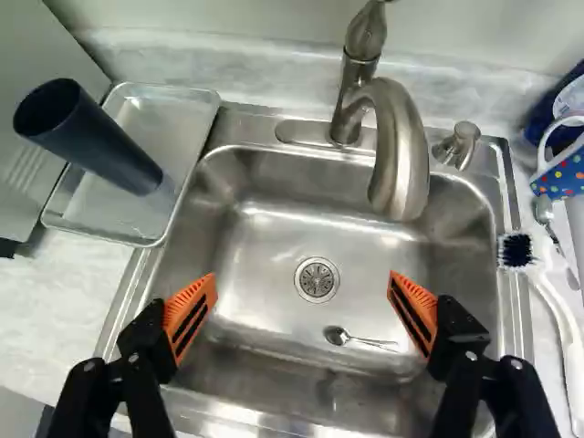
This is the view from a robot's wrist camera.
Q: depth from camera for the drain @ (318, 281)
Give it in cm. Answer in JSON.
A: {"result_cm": 54.7}
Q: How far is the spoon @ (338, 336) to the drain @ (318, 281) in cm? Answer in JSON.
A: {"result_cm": 13.1}
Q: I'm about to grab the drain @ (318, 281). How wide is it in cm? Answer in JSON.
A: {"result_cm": 11.2}
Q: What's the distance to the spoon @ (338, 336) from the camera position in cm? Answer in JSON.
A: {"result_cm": 50.2}
